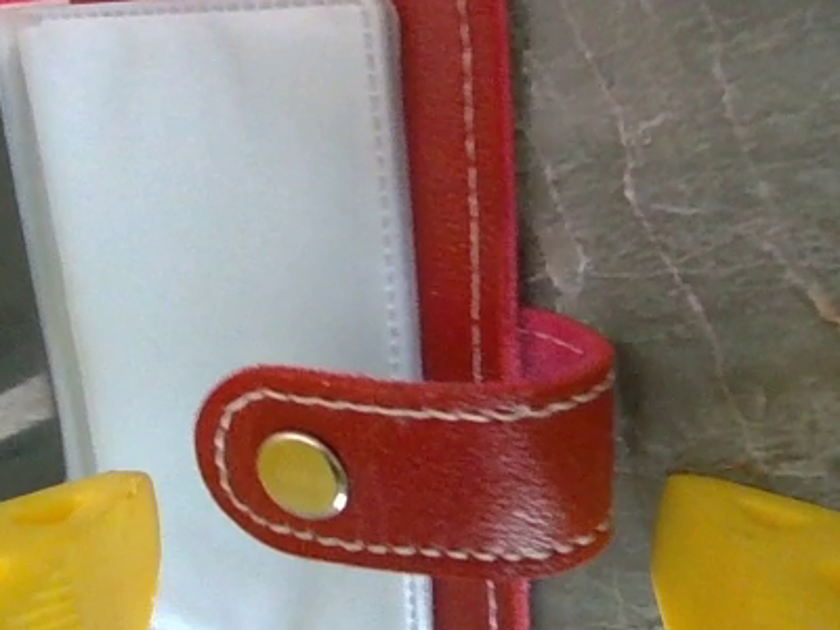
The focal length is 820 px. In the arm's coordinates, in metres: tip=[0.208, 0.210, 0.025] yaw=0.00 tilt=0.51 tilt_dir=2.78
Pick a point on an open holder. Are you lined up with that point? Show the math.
Open holder: pixel (471, 127)
Going straight down, the gripper lands at: (408, 511)
Offset right in the image ≈ 0.005 m
Offset up in the image ≈ 0.044 m
Image right, in the arm's axes = (cos(yaw), sin(yaw)) = (cos(0.00), sin(0.00)) = (1.000, 0.000)
Image up, in the arm's axes = (-sin(yaw), cos(yaw)) = (0.000, 1.000)
Move = offset right × image right + offset up × image up = 0.005 × (1.000, 0.000) + 0.044 × (0.000, 1.000) = (0.005, 0.044) m
Target = tip + move = (0.208, 0.210) + (0.005, 0.044) = (0.213, 0.254) m
Distance to move = √(0.005² + 0.044²) = 0.044 m
Lined up (within 0.02 m)? 0.044 ≥ 0.02, so no
